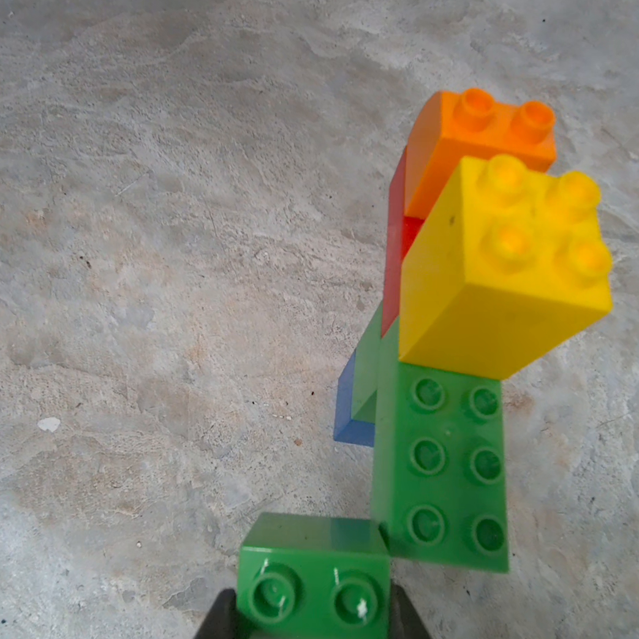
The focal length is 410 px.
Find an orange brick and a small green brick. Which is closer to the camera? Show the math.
Orange brick: at (462, 125), depth ≈ 10.8 cm
Small green brick: at (315, 564), depth ≈ 8.6 cm
Compare the depths: 8.6 < 10.8
Closer to the camera: small green brick
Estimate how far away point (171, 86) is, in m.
0.283
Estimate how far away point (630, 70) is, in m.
0.351
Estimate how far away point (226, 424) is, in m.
0.208
